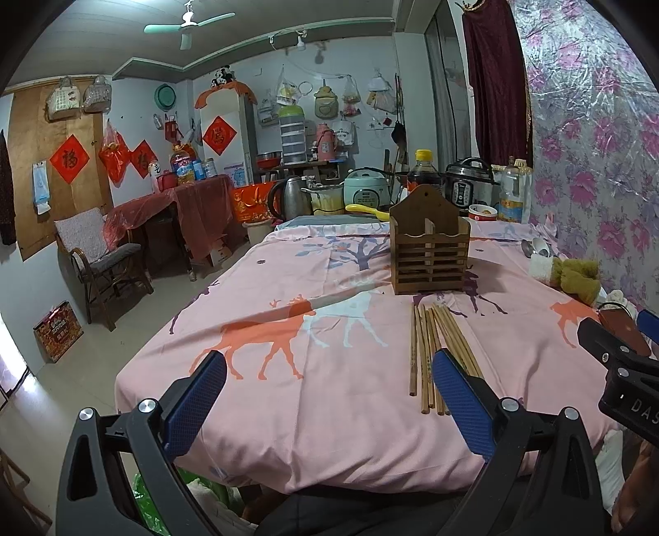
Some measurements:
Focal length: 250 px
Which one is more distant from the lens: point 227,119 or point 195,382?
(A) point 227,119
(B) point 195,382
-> (A)
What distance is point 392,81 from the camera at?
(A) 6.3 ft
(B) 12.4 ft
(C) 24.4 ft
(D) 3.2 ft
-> (A)
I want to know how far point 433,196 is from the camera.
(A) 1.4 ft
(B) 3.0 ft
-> (A)
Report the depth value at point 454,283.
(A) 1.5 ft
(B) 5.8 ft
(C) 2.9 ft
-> (A)
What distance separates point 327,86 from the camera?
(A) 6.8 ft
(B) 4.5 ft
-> (A)
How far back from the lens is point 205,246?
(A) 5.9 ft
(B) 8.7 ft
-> (A)
